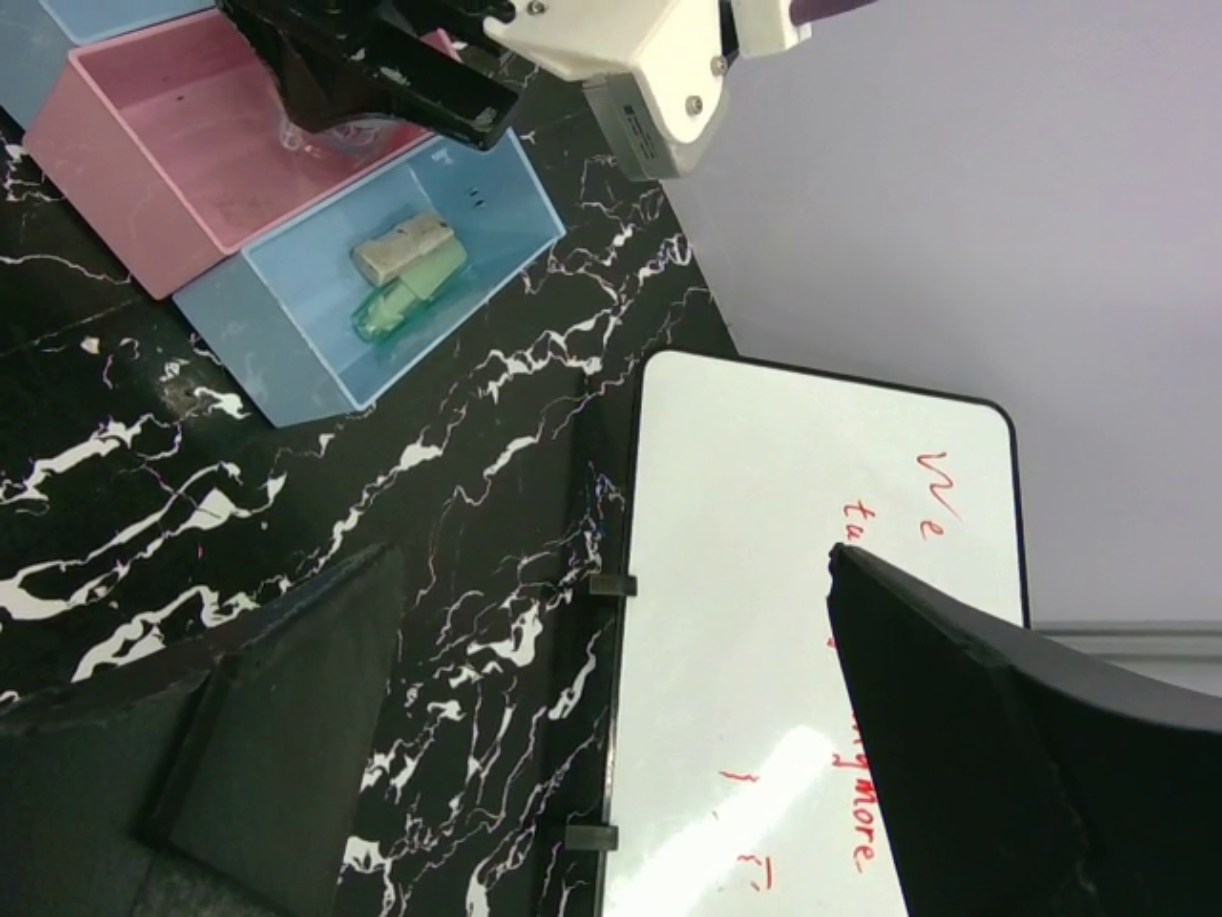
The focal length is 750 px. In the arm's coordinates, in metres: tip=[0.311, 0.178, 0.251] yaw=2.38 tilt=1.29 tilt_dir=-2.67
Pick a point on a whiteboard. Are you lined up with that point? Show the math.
Whiteboard: at (739, 820)
Spot straight below the gripper: (176, 618)
Offset right in the image ≈ 0.303 m
Offset up in the image ≈ -0.109 m
Image right, in the arm's axes = (cos(yaw), sin(yaw)) = (cos(2.38), sin(2.38)) = (-0.724, 0.690)
Image up, in the arm's axes = (-sin(yaw), cos(yaw)) = (-0.690, -0.724)
Move = offset right · image right + offset up · image up = 0.303 · (-0.724, 0.690) + (-0.109) · (-0.690, -0.724) = (-0.144, 0.288) m
New position = tip + move = (0.311, 0.178) + (-0.144, 0.288) = (0.167, 0.466) m
Length of the move = √((-0.144)² + 0.288²) = 0.322 m
Lined up (within 0.02 m)? 0.322 ≥ 0.02, so no
